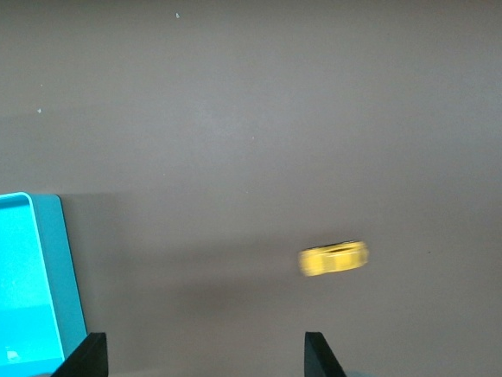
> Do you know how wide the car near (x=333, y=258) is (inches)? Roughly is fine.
2 in
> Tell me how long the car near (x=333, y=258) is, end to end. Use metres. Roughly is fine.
0.12 m
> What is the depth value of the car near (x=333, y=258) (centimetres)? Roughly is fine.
57 cm
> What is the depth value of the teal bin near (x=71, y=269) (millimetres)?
589 mm
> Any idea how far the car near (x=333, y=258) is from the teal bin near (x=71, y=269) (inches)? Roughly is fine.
18 in
